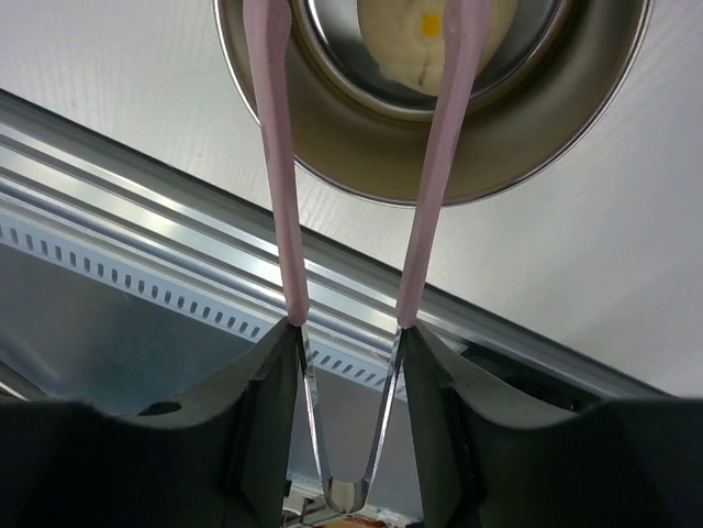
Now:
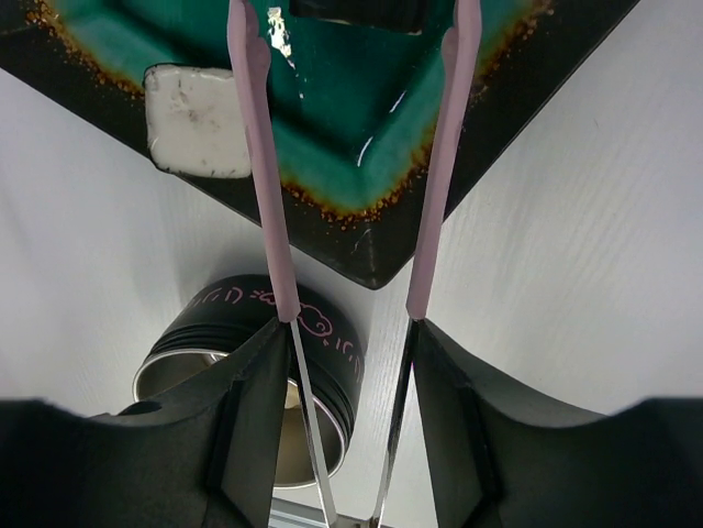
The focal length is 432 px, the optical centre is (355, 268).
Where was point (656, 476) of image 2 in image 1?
on the gripper
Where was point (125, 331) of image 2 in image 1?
out of view
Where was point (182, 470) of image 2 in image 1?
on the gripper
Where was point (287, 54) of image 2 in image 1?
out of view
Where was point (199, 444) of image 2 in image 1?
on the gripper
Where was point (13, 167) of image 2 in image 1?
out of view
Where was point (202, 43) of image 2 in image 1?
out of view
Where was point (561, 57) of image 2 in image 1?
out of view
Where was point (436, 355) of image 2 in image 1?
on the gripper
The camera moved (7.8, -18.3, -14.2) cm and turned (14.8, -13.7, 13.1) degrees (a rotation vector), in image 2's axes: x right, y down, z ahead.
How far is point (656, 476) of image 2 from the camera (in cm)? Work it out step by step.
Match in image 1: it moves with the camera, so can't triangulate
Depth ~ 3.5 cm
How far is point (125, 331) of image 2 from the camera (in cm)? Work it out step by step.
Match in image 1: out of view, so can't triangulate
Depth ~ 30.4 cm
